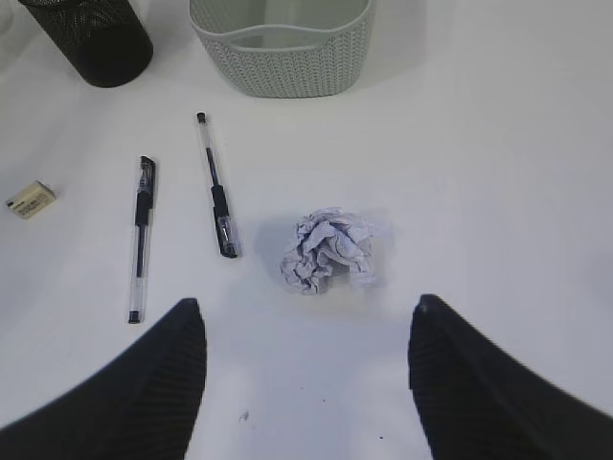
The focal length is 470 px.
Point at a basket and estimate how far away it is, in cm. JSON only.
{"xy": [282, 57], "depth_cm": 37.1}
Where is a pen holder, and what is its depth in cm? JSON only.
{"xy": [92, 37], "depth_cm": 42.8}
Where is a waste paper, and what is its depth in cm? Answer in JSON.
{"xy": [329, 249], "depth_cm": 33.2}
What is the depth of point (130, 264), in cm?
39.0
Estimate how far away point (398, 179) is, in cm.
39.0
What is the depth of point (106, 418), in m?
0.070
